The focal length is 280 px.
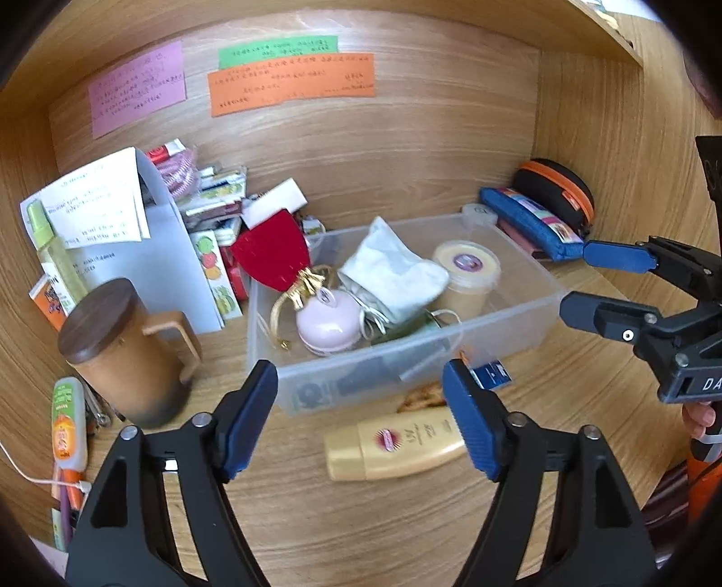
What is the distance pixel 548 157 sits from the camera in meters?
0.372

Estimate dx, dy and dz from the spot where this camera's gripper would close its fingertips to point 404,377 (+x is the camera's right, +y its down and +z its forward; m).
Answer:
(0.032, 0.029, 0.070)

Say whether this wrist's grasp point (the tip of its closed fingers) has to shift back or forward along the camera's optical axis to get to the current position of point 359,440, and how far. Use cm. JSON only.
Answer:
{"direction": "forward", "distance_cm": 3.5}

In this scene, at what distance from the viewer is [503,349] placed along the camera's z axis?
222 millimetres

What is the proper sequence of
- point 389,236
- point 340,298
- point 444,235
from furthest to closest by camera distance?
point 444,235 → point 389,236 → point 340,298

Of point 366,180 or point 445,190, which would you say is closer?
point 366,180

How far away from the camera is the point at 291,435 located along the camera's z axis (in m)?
0.192

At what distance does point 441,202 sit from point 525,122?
0.766 feet

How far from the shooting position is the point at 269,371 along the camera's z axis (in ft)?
0.341

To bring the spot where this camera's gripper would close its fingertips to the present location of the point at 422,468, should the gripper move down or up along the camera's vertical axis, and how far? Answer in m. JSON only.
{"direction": "down", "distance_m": 0.083}

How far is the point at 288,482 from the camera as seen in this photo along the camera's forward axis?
16.1cm

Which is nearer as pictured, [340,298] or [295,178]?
[340,298]

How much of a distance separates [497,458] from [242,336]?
26.7cm

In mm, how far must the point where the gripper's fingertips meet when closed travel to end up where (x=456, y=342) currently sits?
86

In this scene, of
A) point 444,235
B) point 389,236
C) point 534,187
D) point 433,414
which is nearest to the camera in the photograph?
point 433,414

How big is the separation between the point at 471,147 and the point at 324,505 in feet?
1.602

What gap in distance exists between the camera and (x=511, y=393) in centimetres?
20.7

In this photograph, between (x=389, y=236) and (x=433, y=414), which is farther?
(x=389, y=236)

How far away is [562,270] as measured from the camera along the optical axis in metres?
0.341

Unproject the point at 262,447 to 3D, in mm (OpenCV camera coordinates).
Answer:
(-77, 120, 182)

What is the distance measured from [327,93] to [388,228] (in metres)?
0.194

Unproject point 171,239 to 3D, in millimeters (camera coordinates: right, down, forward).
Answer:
(-174, -48, 208)

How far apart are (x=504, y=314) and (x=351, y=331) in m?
0.125

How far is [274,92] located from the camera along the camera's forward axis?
0.842ft

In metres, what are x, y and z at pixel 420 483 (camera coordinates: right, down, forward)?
(0.041, 0.134, 0.159)

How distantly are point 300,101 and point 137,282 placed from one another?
27.9 centimetres

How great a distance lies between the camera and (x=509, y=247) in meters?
0.254
